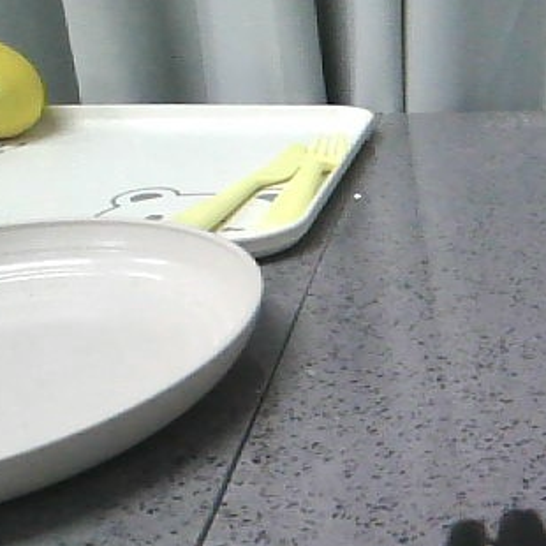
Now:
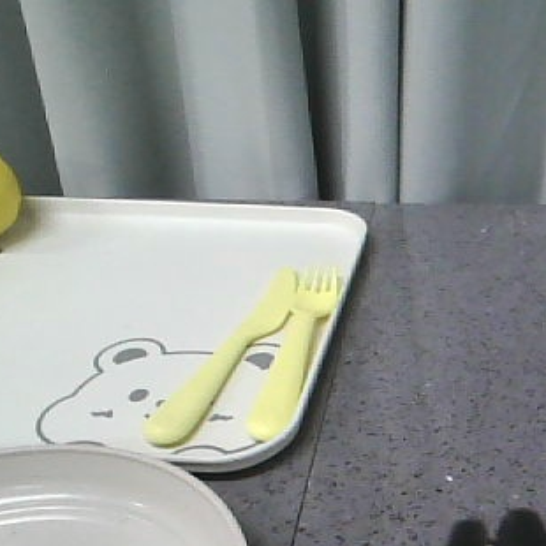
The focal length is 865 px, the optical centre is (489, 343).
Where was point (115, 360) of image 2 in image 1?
[131, 199]
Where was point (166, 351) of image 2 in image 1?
[180, 194]
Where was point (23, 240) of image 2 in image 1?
[45, 137]
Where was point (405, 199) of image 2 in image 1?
[411, 110]
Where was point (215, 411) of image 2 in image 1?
[227, 225]
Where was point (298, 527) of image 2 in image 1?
[306, 291]
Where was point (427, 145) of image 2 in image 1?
[431, 54]
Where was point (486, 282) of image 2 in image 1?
[490, 154]
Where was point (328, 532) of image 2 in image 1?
[335, 293]
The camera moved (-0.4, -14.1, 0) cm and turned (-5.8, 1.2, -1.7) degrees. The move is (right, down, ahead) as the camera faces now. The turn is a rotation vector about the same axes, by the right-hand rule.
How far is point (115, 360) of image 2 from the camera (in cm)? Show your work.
Same point in image 1: (131, 199)
Lens distortion: small
Corrected for the turn = (131, 199) rotated by (5.8, -1.2, 1.7) degrees = (107, 94)
Disparity in y = 94 - 360 = -266 px
Pixels from centre = 94 - 343 = -249 px
Depth = (focal length × move down - pixels from centre × move ahead) / disparity = (865 × (-14.1) - (-249) × 0) / (-266) = (-12196.5 - 0) / (-266) = -12196.5 / (-266) = 45.9 cm
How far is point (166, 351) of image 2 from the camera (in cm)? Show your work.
Same point in image 1: (180, 194)
Lens distortion: small
Corrected for the turn = (180, 194) rotated by (5.8, -1.2, 1.7) degrees = (158, 91)
Disparity in y = 91 - 351 = -260 px
Pixels from centre = 91 - 343 = -252 px
Depth = (focal length × move down - pixels from centre × move ahead) / disparity = (865 × (-14.1) - (-252) × 0) / (-260) = (-12196.5 - 0) / (-260) = -12196.5 / (-260) = 46.9 cm
